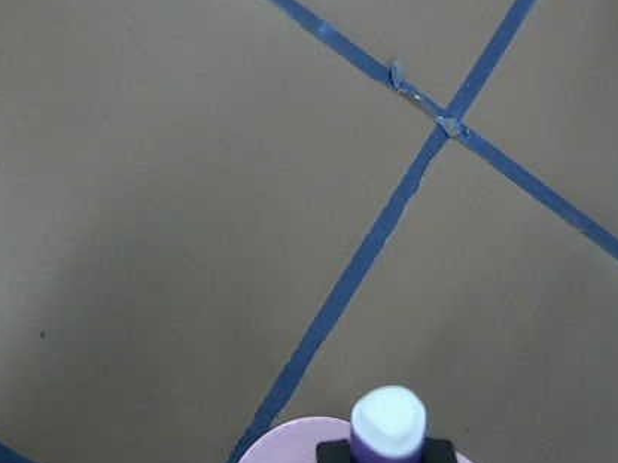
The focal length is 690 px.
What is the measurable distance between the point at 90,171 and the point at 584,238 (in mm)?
252

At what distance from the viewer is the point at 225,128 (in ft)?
1.064

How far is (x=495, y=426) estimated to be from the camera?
1.100 ft

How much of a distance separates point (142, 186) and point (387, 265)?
0.121m

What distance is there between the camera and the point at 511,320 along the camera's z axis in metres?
0.347

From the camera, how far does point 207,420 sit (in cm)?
30.1

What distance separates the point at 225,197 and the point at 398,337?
10.6cm

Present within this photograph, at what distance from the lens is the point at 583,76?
38.1 cm

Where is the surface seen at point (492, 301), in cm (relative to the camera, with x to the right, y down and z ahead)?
(9.2, 3.5, 34.6)

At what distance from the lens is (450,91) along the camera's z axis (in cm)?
35.8

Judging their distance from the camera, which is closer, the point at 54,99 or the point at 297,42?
the point at 54,99

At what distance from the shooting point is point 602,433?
0.350 metres

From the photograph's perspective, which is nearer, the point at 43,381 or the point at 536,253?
the point at 43,381

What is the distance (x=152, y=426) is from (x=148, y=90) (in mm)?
149

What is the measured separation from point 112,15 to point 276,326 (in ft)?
0.527

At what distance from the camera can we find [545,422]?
0.343m

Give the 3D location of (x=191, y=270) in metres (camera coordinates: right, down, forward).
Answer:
(-0.052, 0.017, 0.310)

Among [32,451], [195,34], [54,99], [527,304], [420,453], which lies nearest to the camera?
[420,453]

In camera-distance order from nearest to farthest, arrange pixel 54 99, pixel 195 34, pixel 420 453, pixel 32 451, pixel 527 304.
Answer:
pixel 420 453, pixel 32 451, pixel 54 99, pixel 195 34, pixel 527 304

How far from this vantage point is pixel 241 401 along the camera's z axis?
12.06 inches

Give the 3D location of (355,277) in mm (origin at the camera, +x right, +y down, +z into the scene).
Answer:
(22, 22, 329)

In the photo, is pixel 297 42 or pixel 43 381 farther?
pixel 297 42

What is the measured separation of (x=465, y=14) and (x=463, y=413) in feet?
0.681
